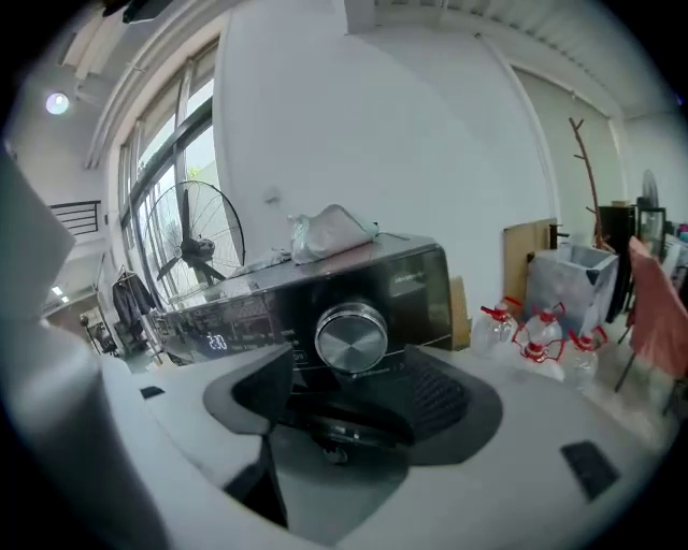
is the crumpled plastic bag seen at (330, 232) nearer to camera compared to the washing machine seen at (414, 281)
No.
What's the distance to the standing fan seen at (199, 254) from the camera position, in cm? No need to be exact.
~80 cm.
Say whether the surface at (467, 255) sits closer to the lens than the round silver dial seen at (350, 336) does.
No.
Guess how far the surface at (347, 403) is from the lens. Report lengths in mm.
~179 mm.
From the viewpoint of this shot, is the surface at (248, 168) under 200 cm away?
Yes.
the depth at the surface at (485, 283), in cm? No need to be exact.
~99 cm.
